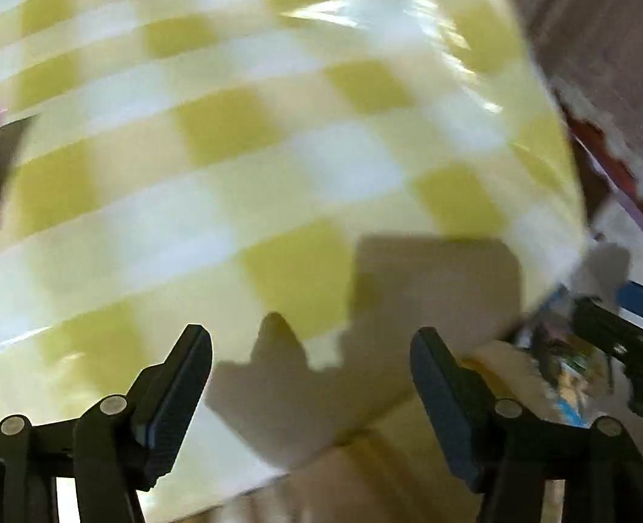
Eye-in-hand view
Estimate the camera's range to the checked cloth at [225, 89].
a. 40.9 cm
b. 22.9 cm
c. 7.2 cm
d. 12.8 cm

b

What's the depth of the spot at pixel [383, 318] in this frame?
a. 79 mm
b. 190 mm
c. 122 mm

b

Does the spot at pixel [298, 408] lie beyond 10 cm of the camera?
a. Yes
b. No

a

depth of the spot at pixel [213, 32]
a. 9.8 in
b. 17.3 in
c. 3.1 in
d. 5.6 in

a

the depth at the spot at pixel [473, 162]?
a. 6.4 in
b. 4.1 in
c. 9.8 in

c

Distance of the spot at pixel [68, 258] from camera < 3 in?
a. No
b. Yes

a

